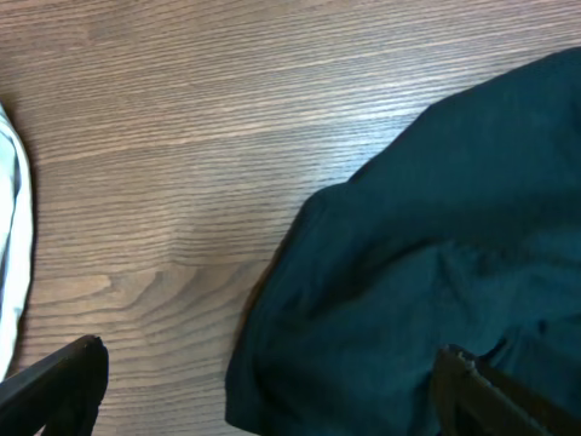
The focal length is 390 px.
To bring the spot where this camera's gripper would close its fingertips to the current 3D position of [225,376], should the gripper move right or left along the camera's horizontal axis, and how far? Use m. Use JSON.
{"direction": "left", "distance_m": 0.040}

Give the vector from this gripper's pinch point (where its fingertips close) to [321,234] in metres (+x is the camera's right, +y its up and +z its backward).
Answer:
(0.026, 0.023, -0.172)

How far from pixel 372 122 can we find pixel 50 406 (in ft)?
0.809

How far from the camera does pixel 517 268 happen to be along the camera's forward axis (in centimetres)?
25.3

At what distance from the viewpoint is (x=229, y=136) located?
0.277 metres

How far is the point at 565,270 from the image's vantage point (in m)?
0.252

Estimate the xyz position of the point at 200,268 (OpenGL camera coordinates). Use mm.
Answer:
(-64, -36, -276)

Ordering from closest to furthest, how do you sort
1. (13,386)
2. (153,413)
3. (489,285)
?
(13,386)
(489,285)
(153,413)

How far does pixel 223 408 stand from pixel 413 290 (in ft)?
0.506

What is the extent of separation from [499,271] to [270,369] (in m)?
0.161

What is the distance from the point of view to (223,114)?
0.278m

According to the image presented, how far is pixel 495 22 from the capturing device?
27.0 centimetres

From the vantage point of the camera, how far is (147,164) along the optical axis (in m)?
0.280

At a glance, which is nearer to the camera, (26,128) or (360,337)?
(360,337)

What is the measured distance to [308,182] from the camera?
0.898 ft

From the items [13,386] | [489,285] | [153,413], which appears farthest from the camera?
[153,413]

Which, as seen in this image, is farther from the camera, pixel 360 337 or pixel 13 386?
pixel 360 337

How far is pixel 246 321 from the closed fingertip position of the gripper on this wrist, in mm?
180

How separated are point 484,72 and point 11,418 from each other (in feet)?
0.992

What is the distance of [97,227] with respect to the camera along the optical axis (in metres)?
0.281

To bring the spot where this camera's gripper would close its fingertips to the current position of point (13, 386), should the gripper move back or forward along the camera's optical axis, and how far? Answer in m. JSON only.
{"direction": "back", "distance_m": 0.031}

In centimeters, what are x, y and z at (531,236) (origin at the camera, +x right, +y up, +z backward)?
(15.5, -1.2, -25.8)

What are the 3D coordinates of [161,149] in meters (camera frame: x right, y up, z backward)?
(-0.093, 0.049, -0.280)

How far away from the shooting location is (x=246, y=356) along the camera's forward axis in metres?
0.262

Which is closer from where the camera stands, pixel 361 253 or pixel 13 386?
pixel 13 386

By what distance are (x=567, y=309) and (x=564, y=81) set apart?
147 millimetres

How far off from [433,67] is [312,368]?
219mm
